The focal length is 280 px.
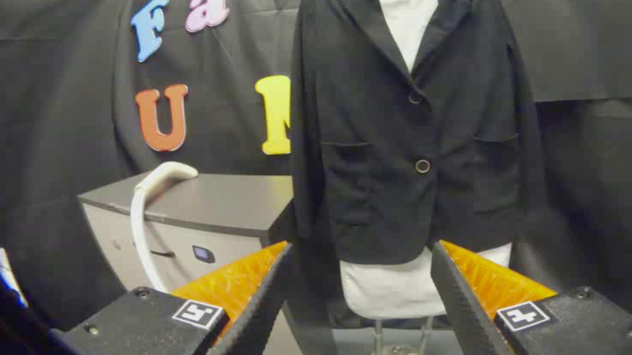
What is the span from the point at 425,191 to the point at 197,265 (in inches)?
17.90

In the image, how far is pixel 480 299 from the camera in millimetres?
86

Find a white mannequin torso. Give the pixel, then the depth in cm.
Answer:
[387, 288], 53.7 cm

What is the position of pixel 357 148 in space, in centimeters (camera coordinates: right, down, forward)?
(6.9, -5.6, 45.9)

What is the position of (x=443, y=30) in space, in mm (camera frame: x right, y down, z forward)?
(214, -293, 381)

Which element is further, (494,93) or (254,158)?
(254,158)

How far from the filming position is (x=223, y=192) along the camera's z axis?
60.6 centimetres

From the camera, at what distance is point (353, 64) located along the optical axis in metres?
0.438

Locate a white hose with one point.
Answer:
(138, 245)

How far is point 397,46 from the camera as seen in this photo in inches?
15.98

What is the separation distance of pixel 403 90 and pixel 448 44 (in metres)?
0.134

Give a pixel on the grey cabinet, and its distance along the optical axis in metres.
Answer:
(200, 211), 0.496 metres

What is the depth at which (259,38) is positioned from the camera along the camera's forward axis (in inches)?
34.68

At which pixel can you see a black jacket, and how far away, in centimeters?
(410,115), 43.2 centimeters

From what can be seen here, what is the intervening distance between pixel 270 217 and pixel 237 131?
24.83 inches

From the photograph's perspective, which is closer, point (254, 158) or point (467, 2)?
point (467, 2)

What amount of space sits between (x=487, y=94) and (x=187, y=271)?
69.6cm

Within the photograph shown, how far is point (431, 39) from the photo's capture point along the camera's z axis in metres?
0.391

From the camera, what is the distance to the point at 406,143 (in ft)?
1.449

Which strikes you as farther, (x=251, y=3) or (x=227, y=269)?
(x=251, y=3)

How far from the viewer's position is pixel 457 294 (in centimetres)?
9.7
